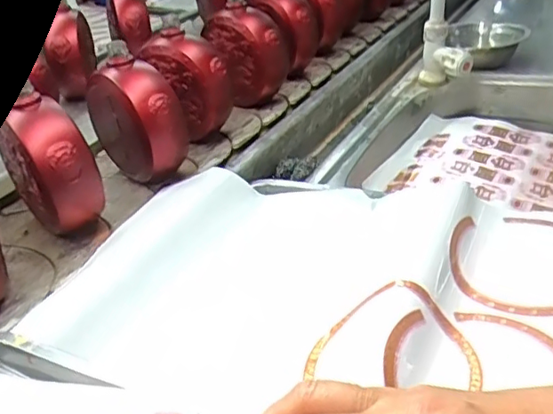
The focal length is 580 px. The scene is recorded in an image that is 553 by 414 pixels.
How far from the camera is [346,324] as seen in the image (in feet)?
1.543

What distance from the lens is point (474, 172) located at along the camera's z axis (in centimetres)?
78.2

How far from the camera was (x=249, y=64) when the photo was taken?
84.9cm

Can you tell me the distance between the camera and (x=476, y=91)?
96.0 centimetres

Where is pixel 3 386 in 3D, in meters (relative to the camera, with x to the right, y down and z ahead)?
(-0.190, 0.125, 0.404)

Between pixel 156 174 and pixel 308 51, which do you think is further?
pixel 308 51

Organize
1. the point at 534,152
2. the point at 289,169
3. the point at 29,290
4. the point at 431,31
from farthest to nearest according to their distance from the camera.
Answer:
the point at 431,31
the point at 534,152
the point at 289,169
the point at 29,290

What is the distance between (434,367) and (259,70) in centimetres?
53.8

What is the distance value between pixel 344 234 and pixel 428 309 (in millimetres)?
165

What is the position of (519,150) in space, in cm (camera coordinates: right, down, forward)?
(35.6, -8.3, 85.2)

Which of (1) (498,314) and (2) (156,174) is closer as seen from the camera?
(1) (498,314)

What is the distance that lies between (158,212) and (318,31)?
0.532 m

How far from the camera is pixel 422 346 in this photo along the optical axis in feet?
1.463

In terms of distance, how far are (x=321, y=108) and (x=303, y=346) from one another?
431mm

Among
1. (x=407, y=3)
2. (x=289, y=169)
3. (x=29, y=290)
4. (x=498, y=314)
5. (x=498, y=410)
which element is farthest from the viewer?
(x=407, y=3)

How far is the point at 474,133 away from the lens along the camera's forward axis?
2.926 ft

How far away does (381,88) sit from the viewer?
105.2 cm

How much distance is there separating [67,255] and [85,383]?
22.8 centimetres

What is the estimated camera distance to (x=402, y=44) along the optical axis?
111.1 centimetres

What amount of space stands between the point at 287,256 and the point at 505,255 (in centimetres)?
21.2

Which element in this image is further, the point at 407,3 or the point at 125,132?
the point at 407,3

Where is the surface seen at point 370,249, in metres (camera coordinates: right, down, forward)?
(0.095, 0.043, 0.593)

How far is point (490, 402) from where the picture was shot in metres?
0.201
